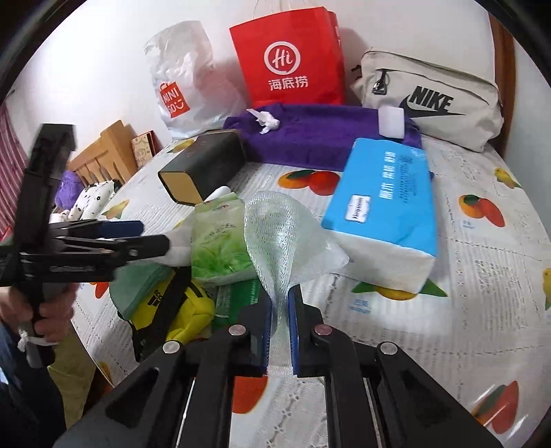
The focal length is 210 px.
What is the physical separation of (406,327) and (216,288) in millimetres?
166

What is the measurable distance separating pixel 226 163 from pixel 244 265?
189mm

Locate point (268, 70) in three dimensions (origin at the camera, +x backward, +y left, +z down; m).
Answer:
(-0.383, 0.027, -0.379)

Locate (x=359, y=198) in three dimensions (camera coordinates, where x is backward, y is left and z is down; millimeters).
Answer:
(-153, -60, -27)

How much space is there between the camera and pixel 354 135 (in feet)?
1.12

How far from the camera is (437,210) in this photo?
19.9cm

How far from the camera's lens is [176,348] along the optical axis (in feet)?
0.21

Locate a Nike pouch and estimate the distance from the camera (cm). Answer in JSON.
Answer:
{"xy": [430, 100], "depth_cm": 27.1}

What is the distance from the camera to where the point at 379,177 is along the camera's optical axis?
16.3 centimetres

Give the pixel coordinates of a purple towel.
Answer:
[310, 138]

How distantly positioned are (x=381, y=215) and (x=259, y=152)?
239 millimetres

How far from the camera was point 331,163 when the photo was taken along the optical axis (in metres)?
0.28

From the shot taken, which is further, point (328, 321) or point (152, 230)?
point (152, 230)

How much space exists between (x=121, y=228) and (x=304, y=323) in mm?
223

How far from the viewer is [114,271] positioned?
4.26 inches

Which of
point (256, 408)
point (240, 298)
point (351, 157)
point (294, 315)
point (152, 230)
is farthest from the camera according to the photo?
point (152, 230)

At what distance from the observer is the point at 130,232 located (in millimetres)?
201

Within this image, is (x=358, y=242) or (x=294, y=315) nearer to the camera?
(x=294, y=315)

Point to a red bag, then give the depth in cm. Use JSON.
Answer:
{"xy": [289, 58], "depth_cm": 34.4}

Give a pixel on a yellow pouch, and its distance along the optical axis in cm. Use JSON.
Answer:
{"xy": [186, 306], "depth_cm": 15.5}

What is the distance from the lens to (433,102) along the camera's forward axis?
27.0 centimetres

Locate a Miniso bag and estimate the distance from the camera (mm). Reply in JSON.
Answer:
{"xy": [186, 82], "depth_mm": 367}

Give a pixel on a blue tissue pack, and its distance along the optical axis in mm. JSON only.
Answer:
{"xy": [385, 206], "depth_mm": 140}
